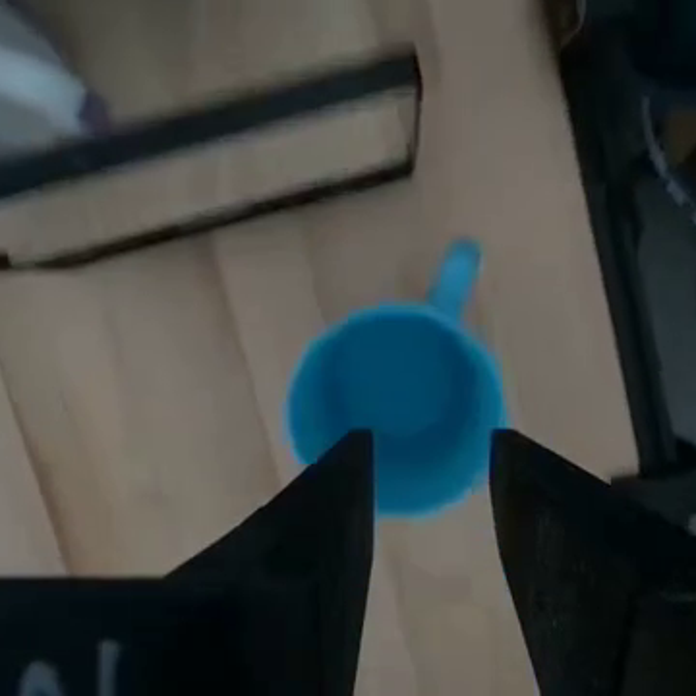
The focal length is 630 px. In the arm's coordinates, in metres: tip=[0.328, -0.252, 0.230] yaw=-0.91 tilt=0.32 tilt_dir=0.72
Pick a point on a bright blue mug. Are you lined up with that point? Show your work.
Bright blue mug: pixel (395, 405)
Where the gripper would land: (415, 384)
Offset right in the image: about -0.009 m
Offset up in the image: about -0.010 m
Image right, in the arm's axes = (cos(yaw), sin(yaw)) = (cos(-0.91), sin(-0.91)) = (0.614, -0.790)
Image up, in the arm's axes = (-sin(yaw), cos(yaw)) = (0.790, 0.614)
Move = offset right * image right + offset up * image up = -0.009 * (0.614, -0.790) + (-0.010) * (0.790, 0.614) = (-0.013, 0.001) m
Goal = tip + move = (0.328, -0.252) + (-0.013, 0.001) = (0.315, -0.251) m
Distance to move = sqrt((-0.013)^2 + 0.001^2) = 0.013 m
Lined up (within 0.02 m)? 0.013 < 0.02, so yes
